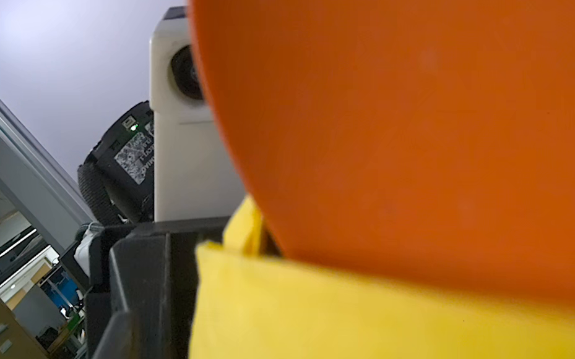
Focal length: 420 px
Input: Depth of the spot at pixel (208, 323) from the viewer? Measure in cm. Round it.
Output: I'd estimate 8 centimeters.
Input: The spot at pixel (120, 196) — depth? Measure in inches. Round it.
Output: 9 inches from the camera.
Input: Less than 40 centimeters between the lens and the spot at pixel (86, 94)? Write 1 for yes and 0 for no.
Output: 0
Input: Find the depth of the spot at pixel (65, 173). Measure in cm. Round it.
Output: 73 centimeters or so.
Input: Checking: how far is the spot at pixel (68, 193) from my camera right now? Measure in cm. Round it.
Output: The camera is 72 centimeters from the spot at pixel (68, 193).
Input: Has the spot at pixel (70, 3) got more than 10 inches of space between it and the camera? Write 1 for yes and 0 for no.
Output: 1
